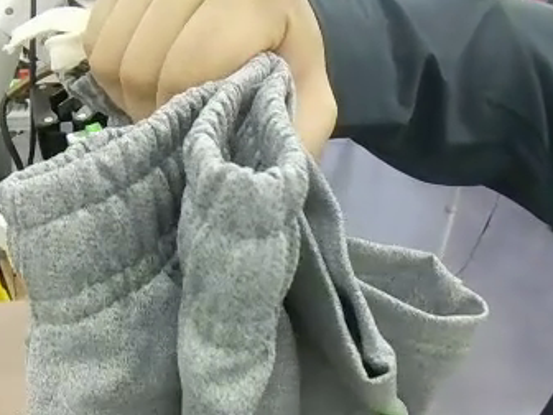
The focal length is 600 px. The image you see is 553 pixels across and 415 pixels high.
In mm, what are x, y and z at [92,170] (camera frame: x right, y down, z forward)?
(-36, -8, 114)

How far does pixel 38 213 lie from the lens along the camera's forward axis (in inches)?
4.36

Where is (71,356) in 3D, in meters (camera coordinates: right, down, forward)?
(-0.042, 0.030, 0.115)

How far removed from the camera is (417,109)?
344 millimetres

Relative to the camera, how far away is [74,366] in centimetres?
11.5

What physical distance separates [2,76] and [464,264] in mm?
2752

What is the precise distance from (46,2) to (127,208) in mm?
322

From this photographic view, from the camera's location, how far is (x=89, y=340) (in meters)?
0.12

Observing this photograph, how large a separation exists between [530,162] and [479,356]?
2.05m

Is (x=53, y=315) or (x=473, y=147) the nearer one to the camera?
(x=53, y=315)

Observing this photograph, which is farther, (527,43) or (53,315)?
(527,43)

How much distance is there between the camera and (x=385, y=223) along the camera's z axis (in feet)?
10.51

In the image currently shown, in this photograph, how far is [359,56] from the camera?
31.6cm

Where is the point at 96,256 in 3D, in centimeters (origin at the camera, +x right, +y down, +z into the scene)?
(-3.6, 1.0, 11.6)

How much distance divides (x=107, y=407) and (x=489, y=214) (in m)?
3.63

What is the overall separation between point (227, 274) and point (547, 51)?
0.33m

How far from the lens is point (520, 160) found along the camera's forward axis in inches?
15.08

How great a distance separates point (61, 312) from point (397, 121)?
254 millimetres

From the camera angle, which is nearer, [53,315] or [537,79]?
[53,315]

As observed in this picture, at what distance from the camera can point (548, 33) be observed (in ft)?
1.19

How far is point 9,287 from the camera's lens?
1907 millimetres
